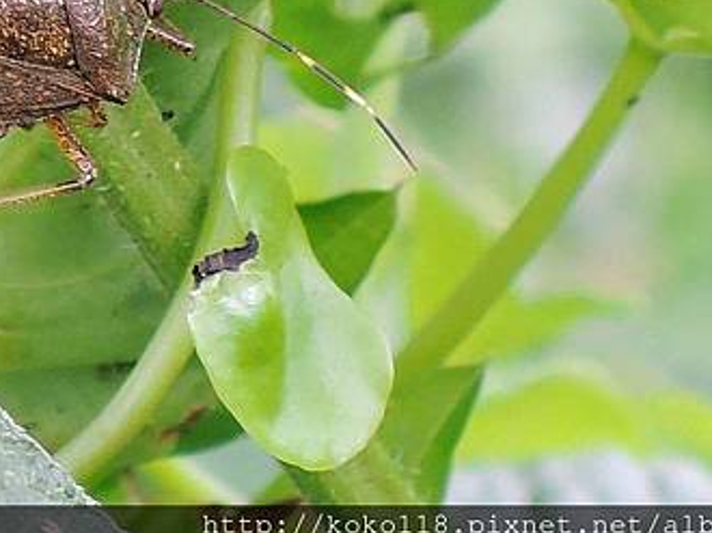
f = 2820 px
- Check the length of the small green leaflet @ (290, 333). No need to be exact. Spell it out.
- Twelve millimetres
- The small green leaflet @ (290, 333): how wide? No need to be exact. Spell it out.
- Seven millimetres
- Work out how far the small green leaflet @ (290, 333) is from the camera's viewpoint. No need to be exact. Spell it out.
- One hundred eight millimetres
